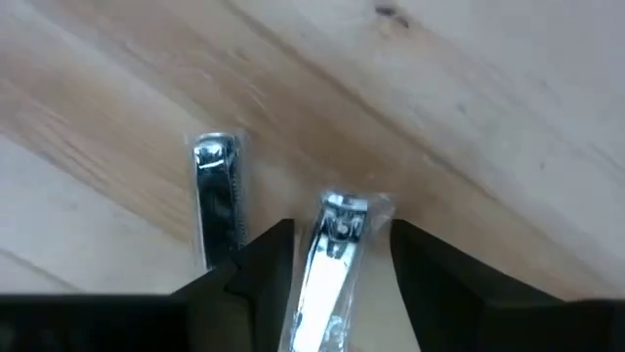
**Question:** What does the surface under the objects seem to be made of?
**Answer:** It seems to be made of wood.

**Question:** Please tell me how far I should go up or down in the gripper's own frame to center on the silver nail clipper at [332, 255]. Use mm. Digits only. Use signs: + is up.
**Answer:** -7

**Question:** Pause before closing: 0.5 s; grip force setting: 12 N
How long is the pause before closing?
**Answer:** 0.5 s

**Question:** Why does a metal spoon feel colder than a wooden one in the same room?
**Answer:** Metal conducts heat away from your hand faster than wood does.

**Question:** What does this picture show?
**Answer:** It shows a black gripper over a pale wooden surface with two shiny, clear-wrapped metal items that look like nail clippers.

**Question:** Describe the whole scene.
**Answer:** Two shiny silver items that look like nail clippers, each in a clear wrapper, lie on a light wooden surface. The black fingers of a gripper reach in from the bottom edge, on either side of one of them. The picture is slightly blurry.

